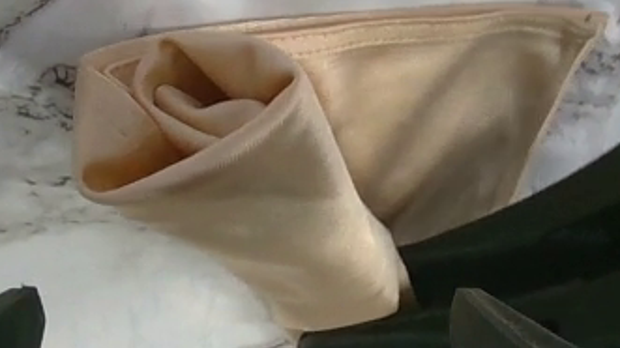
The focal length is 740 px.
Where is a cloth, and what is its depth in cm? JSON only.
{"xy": [296, 148], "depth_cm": 15.1}
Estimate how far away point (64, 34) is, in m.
0.16
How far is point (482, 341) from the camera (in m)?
0.13
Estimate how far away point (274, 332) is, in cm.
27.6
